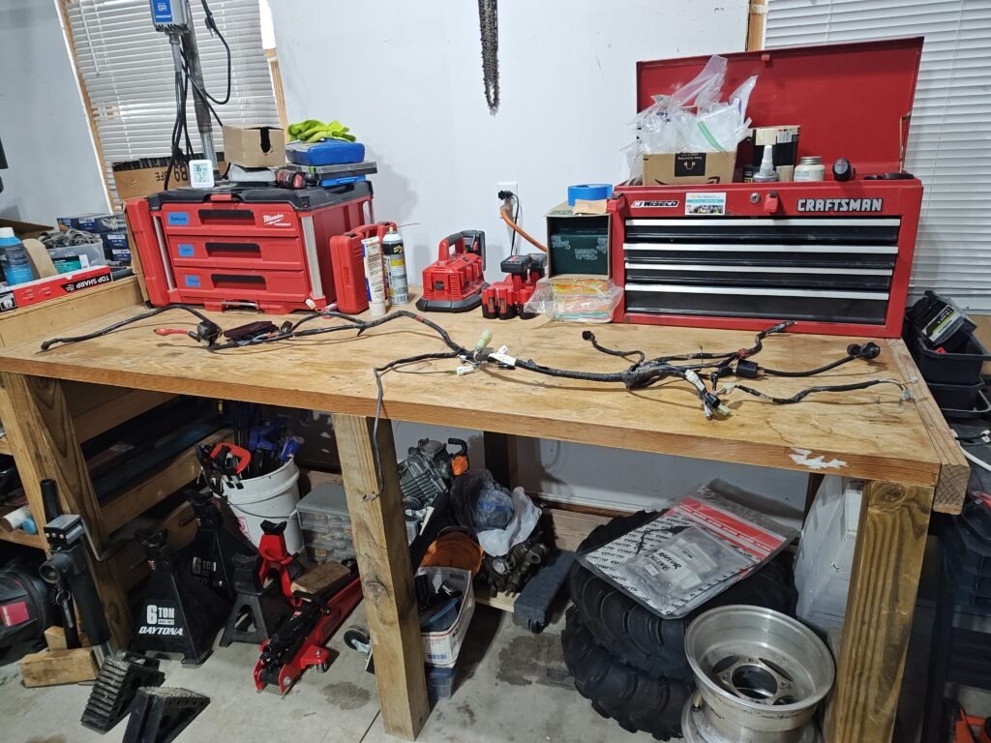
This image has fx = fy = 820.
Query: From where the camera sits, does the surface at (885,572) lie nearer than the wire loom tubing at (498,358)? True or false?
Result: true
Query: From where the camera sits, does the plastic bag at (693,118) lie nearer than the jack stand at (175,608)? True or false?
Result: true
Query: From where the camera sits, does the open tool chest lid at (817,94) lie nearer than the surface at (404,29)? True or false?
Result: true
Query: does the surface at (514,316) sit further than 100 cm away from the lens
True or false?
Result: true
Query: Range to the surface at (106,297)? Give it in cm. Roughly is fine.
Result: 227 cm
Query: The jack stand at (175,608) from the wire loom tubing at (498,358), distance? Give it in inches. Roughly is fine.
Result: 48 in
